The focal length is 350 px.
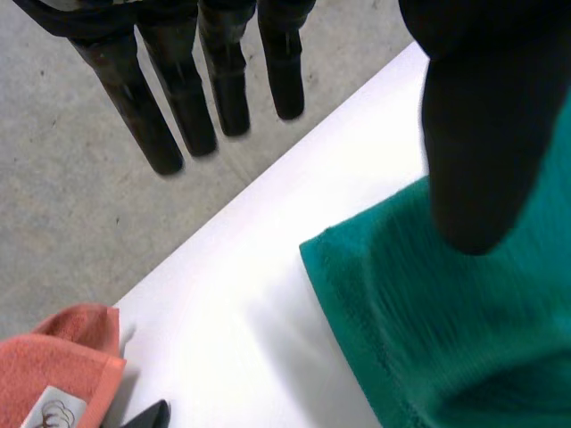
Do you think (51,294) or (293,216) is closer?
(293,216)

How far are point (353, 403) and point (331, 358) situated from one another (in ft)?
0.115

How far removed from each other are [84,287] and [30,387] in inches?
12.39

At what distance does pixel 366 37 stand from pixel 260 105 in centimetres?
26.3

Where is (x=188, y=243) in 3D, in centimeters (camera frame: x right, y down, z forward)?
(-16.2, 4.5, 58.2)

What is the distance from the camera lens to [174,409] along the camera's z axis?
0.274 metres

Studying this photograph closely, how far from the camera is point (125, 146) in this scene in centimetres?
54.2

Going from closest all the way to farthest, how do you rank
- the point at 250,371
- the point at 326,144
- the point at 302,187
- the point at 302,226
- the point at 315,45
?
the point at 250,371 < the point at 302,226 < the point at 302,187 < the point at 326,144 < the point at 315,45

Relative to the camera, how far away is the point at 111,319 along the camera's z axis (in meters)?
0.406

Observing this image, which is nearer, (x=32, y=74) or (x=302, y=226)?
(x=302, y=226)

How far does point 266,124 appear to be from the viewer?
631 mm

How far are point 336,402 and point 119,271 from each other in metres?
0.481

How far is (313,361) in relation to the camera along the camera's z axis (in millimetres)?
230

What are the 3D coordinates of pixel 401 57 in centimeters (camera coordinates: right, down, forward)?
(22.8, -31.6, 68.7)

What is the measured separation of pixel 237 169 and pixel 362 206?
13.14 inches

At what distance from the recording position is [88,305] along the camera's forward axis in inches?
14.60

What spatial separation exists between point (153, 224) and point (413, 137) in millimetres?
422

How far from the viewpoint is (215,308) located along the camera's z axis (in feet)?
1.171

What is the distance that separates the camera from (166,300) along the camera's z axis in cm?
45.4

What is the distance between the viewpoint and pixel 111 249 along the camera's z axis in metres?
0.561

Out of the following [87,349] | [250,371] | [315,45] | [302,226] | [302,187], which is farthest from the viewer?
[315,45]

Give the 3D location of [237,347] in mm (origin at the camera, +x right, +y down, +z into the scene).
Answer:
(-40, 108, 288)
